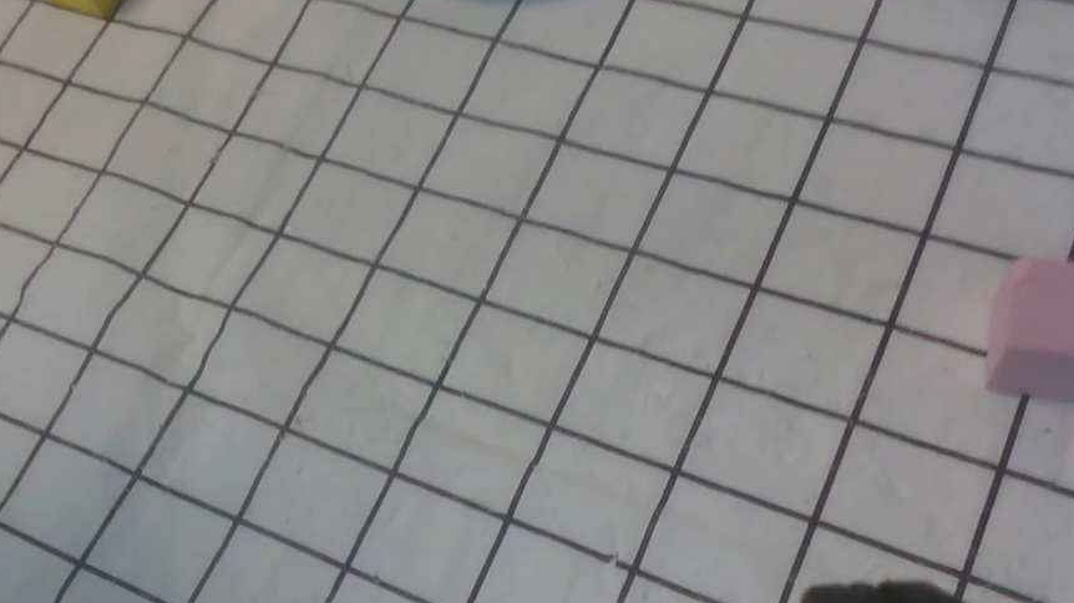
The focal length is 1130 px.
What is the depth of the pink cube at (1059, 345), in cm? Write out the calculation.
Actual size ≈ 4.5 cm
Edge pixels: (1055, 398), (1068, 261)
Size in the image = sqrt((1068 - 1055)^2 + (398 - 261)^2) = 138 px
Depth = focal length * actual size / size in the image = 1130 * 4.5 / 138 = 36.8 cm
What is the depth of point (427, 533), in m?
0.409
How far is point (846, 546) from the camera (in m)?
0.375
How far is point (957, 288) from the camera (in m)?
0.402
